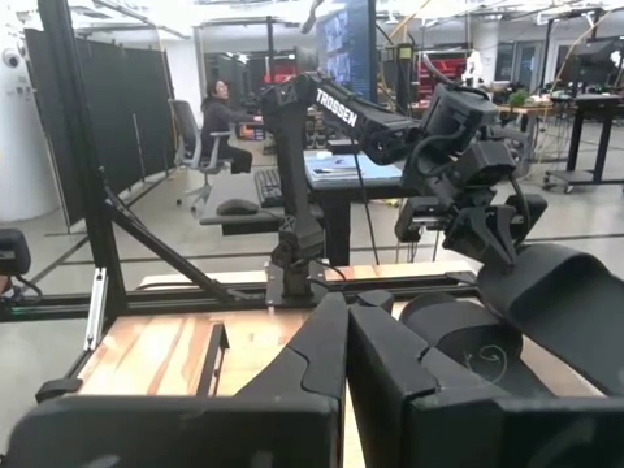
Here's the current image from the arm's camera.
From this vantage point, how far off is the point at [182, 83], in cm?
459.3 cm, roughly.

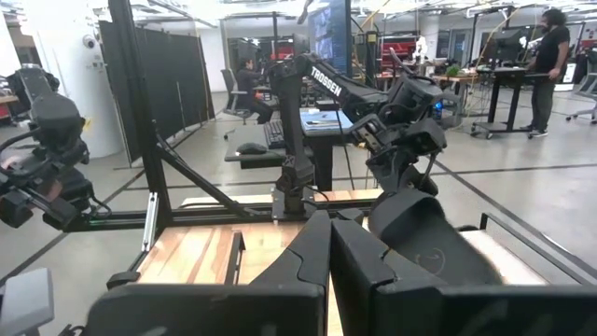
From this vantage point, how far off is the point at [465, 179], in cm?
314.3 cm, roughly.

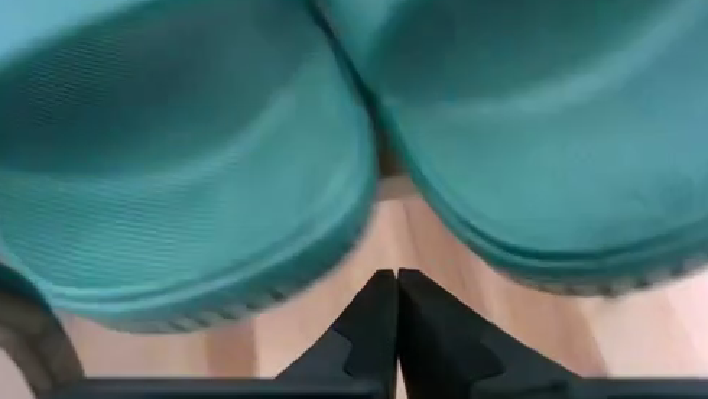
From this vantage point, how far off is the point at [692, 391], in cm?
3.4 cm, roughly.

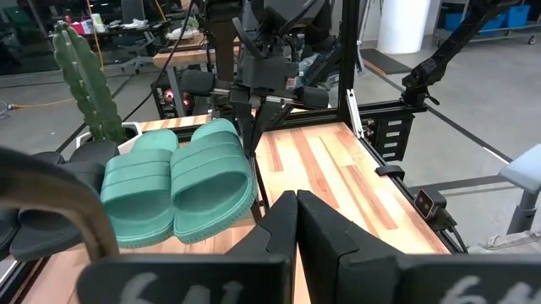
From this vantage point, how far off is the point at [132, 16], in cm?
387.3 cm, roughly.

